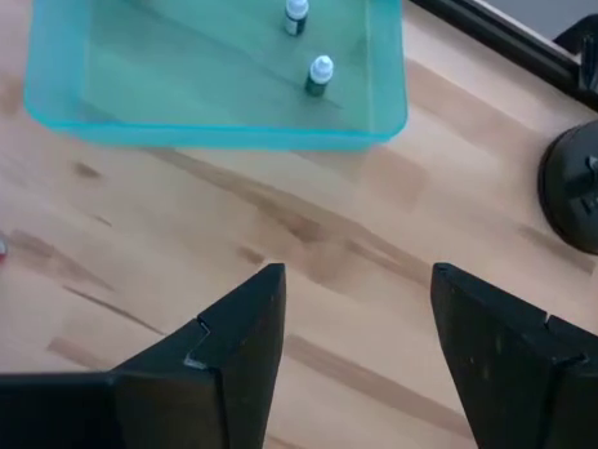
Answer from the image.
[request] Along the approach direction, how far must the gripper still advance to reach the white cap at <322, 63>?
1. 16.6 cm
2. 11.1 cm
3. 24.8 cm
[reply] 3
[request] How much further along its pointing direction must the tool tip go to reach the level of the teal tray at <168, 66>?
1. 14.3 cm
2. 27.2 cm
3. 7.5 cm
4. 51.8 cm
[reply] 2
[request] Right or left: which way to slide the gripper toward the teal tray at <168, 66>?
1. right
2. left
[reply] 2
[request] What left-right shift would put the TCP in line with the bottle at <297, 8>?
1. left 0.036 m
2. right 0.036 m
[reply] 1
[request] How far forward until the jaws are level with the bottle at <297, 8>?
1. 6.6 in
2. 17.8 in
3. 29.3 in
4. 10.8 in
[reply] 4
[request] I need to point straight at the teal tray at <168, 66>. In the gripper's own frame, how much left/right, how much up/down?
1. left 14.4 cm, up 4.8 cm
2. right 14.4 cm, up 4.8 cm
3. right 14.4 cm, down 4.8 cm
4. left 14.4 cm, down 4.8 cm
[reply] 1
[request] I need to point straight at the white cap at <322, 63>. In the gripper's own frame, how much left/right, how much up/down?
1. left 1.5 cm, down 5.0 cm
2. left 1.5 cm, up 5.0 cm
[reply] 2
